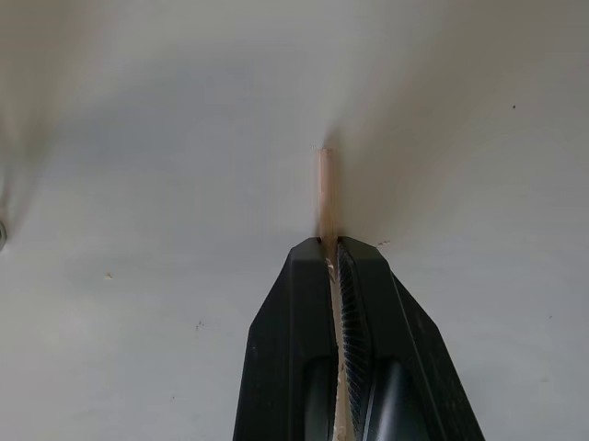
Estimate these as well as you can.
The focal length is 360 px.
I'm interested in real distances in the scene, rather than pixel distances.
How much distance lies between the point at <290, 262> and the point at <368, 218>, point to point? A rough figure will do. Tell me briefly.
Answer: Close to 29 mm.
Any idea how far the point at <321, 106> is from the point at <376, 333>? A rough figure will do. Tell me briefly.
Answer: Roughly 60 mm.
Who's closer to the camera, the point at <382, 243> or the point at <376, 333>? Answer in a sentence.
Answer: The point at <376, 333> is closer.
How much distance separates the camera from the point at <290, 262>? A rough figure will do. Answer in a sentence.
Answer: The depth is 81 mm.
